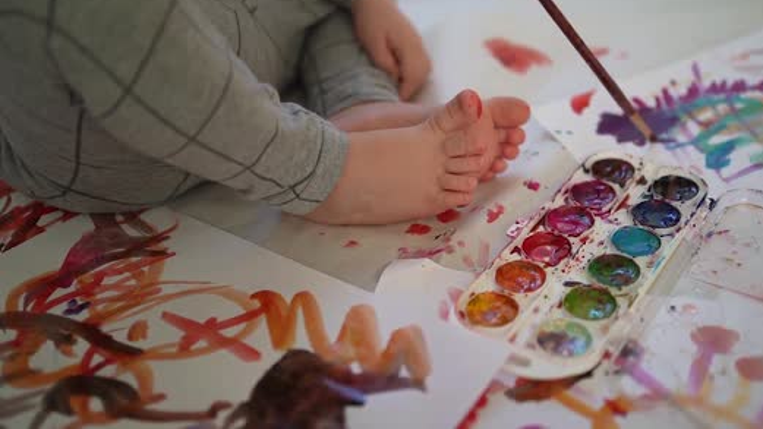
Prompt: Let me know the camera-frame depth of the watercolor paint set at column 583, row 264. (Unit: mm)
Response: Somewhere near 712 millimeters.

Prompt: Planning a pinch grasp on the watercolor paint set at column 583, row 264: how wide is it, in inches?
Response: 3.0 inches or so.

